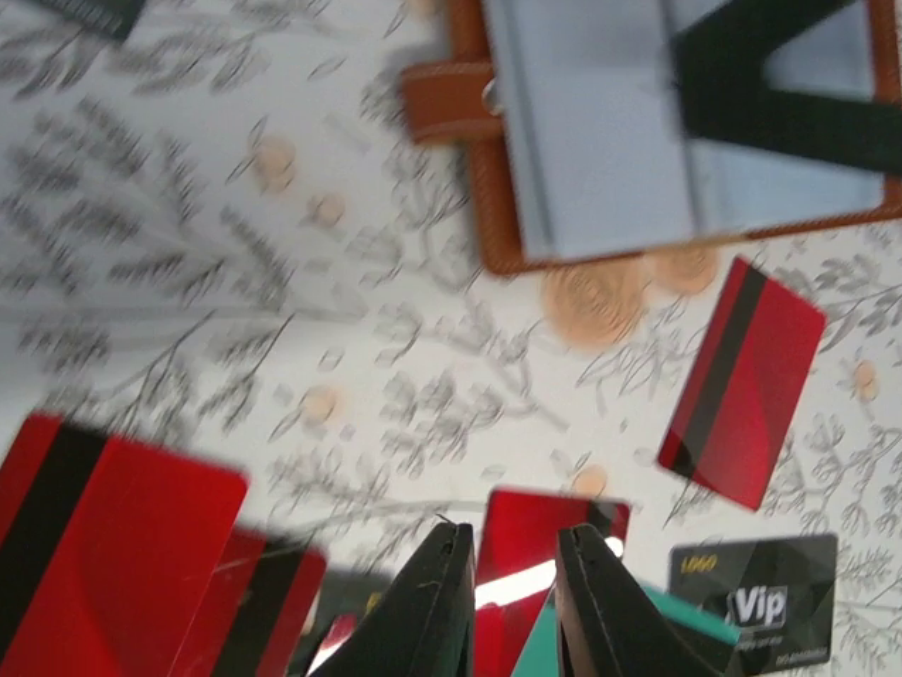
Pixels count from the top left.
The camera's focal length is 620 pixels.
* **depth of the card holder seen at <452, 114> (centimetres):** 17.3
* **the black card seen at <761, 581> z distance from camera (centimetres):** 23.7
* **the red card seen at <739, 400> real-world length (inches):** 3.3
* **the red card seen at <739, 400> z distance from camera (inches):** 9.1
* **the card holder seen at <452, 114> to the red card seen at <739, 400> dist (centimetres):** 14.8
